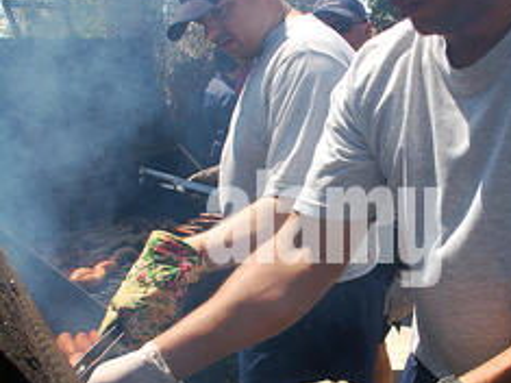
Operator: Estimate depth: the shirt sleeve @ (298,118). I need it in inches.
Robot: I'd say 61.5in.
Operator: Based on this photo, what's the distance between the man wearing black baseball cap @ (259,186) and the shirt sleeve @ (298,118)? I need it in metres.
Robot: Just about 0.185m.
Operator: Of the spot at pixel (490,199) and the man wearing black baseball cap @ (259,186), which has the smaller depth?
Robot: The spot at pixel (490,199), it seems.
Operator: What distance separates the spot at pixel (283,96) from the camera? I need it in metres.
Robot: About 1.586m from the camera.
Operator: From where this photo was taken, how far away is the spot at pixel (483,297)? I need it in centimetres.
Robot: The camera is 113.5cm from the spot at pixel (483,297).
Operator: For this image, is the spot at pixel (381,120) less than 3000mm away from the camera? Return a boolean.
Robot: true
